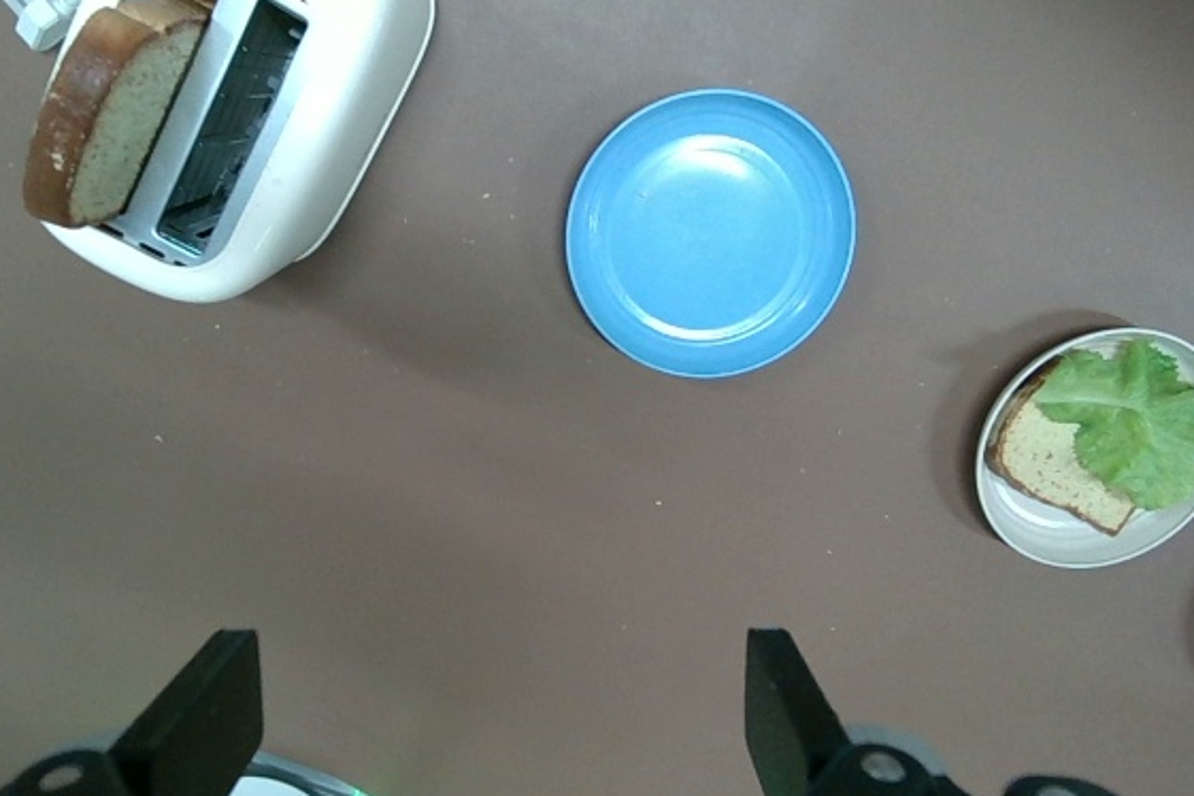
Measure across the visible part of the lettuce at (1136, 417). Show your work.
Actual size ≈ 10.2 cm
Opposite edges: (1098, 475), (1174, 361)
Size in the image = √((1174 - 1098)² + (475 - 361)²) = 137 px
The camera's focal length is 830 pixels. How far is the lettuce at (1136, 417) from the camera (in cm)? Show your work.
Distance from the camera = focal length × actual size / size in the image = 830 × 10.2 / 137 = 61.8 cm
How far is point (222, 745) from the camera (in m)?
0.133
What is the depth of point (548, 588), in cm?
66.2
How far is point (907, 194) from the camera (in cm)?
58.4
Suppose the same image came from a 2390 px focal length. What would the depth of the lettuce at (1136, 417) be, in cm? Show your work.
Distance from the camera = focal length × actual size / size in the image = 2390 × 10.2 / 137 = 177.9 cm
